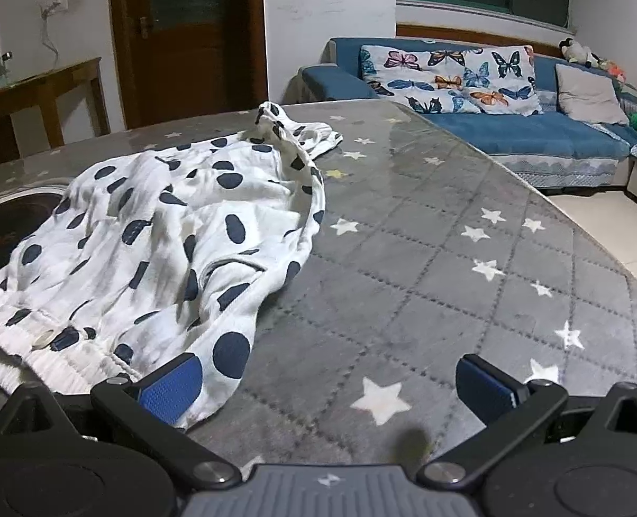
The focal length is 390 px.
Q: How do the blue sofa at column 540, row 134 and point column 17, row 317 compare, which is closer to the camera?
(A) point column 17, row 317 (B) the blue sofa at column 540, row 134
A: A
Q: Please determine how far apart point column 225, row 253 and point column 398, row 284 are.
(A) 10.8 cm (B) 4.9 cm
A: A
Q: Which is at less depth: point column 470, row 154 or point column 225, row 253?
(A) point column 225, row 253 (B) point column 470, row 154
A: A
Q: Determine the distance from the blue sofa at column 540, row 134 to point column 17, row 317.
(A) 877.5 cm (B) 212.8 cm (C) 432.2 cm (D) 1781.9 cm
A: B
Q: Does point column 398, row 284 fall at a range of less than 60 cm from the camera?
(A) Yes (B) No
A: A
